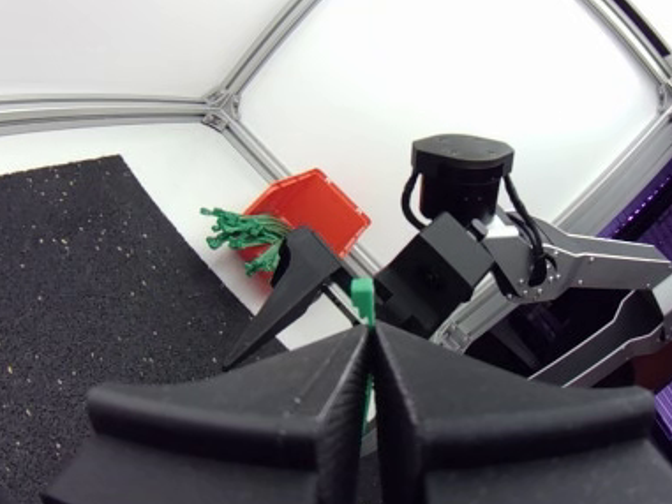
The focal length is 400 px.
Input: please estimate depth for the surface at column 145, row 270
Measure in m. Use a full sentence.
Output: The surface at column 145, row 270 is at a depth of 0.430 m.
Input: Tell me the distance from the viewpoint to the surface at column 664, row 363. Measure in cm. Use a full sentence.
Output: The camera is separated from the surface at column 664, row 363 by 156.9 cm.
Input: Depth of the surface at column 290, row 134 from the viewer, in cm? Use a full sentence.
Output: Along the camera's viewing axis, the surface at column 290, row 134 is 83.9 cm out.
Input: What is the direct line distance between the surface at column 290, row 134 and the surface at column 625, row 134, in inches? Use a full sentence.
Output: The vector from the surface at column 290, row 134 to the surface at column 625, row 134 has a length of 28.2 in.
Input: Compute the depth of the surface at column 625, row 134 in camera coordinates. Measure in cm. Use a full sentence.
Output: The camera sees the surface at column 625, row 134 at a depth of 62.8 cm.
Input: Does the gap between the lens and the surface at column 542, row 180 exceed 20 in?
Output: yep
